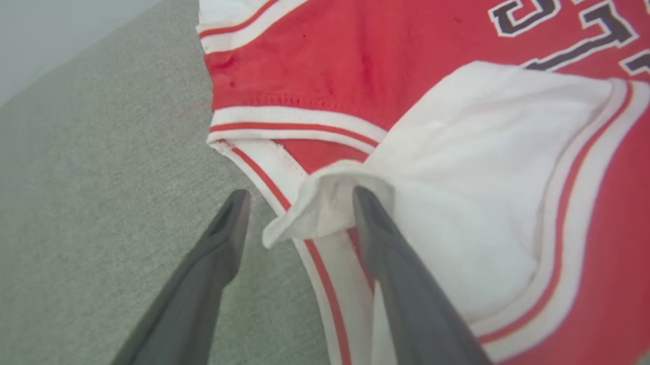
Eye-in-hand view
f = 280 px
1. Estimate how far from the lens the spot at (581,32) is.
13.9 cm
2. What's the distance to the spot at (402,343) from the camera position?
6.4 cm
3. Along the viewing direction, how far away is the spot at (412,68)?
14.7 cm
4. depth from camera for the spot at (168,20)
21.8 cm
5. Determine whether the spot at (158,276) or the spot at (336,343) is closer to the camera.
the spot at (336,343)
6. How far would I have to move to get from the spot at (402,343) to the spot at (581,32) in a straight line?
17.9 cm
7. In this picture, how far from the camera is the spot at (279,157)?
14.2 cm
